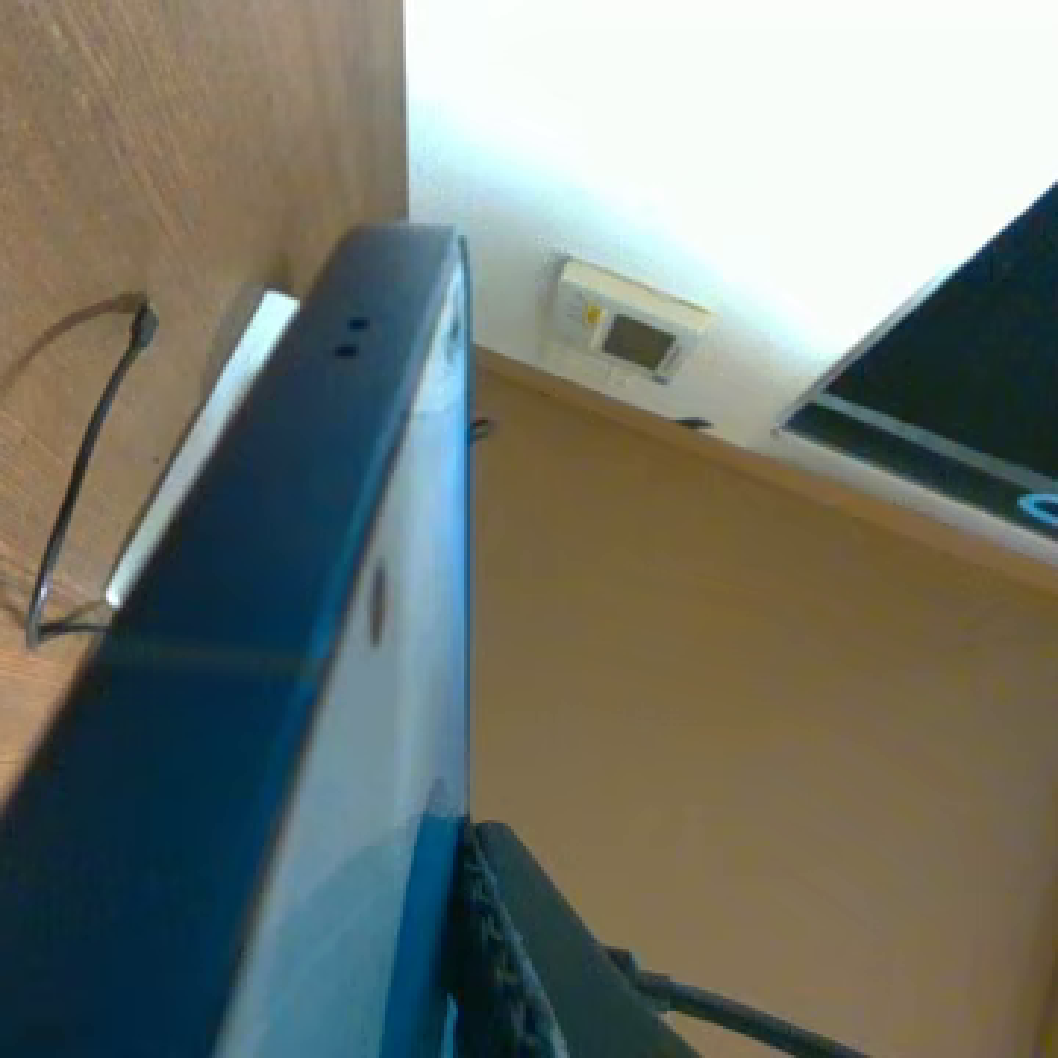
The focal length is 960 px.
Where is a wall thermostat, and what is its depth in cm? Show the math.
Position in the image: (618, 321)
Edge pixels: (554, 295), (691, 348)
Span in the image = √((691 - 554)² + (348 - 295)²) = 147 px
True span ≈ 12.1 cm
Distance from the camera = focal length × true span / span in the image = 960 × 12.1 / 147 = 79.0 cm
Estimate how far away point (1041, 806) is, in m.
0.844
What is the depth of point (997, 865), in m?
0.833
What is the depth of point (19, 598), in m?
0.431
